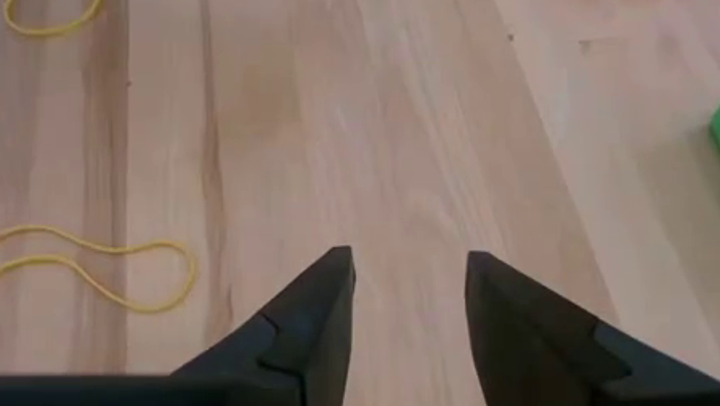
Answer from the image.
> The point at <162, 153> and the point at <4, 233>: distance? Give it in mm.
82 mm
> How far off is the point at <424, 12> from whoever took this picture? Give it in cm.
33.5 cm
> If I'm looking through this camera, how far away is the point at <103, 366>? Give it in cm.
23.0 cm
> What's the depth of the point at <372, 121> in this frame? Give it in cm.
29.6 cm
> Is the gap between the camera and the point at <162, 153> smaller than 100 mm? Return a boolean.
false
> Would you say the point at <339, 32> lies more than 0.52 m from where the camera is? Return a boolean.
false
